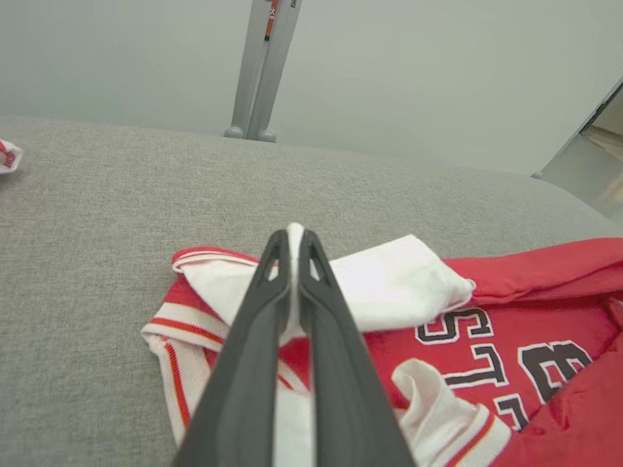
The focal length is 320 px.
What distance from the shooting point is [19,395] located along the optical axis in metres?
0.11

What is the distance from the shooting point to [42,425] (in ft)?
0.36

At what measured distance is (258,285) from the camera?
8.3cm

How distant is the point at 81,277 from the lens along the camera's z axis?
0.506ft

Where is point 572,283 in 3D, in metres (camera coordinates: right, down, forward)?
(0.204, 0.039, 0.259)

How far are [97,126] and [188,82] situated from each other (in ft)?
1.04

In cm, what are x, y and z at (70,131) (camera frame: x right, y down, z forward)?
(-20.6, -8.8, 24.8)

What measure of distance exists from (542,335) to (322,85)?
1.806 feet

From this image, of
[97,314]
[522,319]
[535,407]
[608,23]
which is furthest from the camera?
[608,23]

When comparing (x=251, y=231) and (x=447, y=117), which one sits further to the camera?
(x=447, y=117)

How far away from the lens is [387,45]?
60.4 centimetres

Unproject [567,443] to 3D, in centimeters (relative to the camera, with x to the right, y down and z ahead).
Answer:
(13.7, 11.2, 17.5)

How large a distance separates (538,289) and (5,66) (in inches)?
28.22

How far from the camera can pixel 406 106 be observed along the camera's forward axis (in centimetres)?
71.8

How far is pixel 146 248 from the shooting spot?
0.593ft

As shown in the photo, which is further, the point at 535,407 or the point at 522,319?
the point at 522,319

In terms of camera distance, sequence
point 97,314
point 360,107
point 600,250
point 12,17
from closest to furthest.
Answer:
point 97,314
point 600,250
point 12,17
point 360,107

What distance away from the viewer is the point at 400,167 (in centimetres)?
41.5

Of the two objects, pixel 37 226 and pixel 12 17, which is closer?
pixel 37 226

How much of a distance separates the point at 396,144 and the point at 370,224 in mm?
581

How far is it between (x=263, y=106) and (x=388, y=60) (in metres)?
0.27

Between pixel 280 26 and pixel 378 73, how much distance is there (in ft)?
0.73

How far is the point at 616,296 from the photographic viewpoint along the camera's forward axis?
30.0 cm
